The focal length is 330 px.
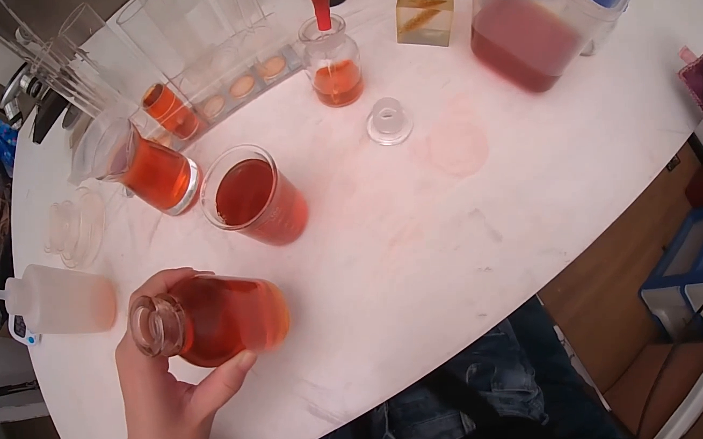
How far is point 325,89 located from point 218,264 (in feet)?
0.571

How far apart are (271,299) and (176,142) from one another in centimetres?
20.7

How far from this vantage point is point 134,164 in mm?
211

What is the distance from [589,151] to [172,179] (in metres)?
0.379

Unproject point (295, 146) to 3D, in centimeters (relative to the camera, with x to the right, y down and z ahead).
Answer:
(-5.0, -6.3, 28.0)

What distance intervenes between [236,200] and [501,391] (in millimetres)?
343

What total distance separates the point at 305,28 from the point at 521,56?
6.76 inches

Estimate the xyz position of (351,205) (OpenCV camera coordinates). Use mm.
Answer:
(0, -11, 257)

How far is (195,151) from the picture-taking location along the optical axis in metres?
0.297

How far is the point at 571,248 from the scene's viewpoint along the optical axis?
0.216 metres

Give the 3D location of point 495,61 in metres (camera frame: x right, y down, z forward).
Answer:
(0.120, -0.141, 0.244)

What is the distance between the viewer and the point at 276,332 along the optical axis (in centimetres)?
20.9

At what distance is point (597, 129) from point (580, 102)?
32 millimetres

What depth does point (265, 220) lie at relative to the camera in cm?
19.8

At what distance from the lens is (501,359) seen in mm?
350

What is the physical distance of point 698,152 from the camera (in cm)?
85.7

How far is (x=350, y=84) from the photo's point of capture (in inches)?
10.30

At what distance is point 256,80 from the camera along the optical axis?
11.79 inches
